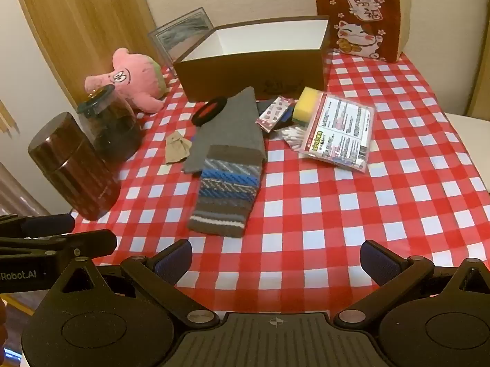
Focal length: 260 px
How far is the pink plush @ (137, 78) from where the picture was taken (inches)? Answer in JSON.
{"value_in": 22}
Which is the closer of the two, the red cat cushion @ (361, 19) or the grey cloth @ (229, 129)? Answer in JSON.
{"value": "grey cloth"}
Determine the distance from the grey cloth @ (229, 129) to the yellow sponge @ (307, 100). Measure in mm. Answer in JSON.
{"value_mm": 150}
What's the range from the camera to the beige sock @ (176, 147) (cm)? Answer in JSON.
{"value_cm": 48}
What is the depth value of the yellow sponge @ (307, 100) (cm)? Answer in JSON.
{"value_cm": 44}
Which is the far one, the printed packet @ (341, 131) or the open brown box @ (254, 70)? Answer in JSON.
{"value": "open brown box"}
